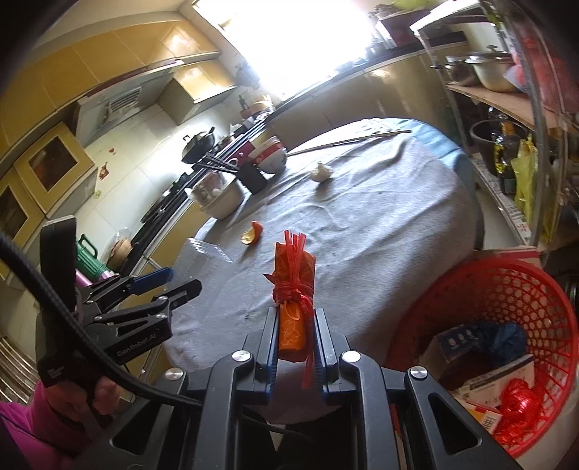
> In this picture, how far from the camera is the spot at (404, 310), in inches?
Roughly 7.7 in.
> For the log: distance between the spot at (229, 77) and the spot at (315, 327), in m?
Around 2.474 m, point to point.
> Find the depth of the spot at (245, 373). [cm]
It's roughly 7.3 cm from the lens.
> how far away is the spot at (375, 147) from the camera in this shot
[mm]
Looks like 439 mm.
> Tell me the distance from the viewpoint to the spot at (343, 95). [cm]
Its depth is about 123.4 cm.
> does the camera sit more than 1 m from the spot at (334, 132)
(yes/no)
No
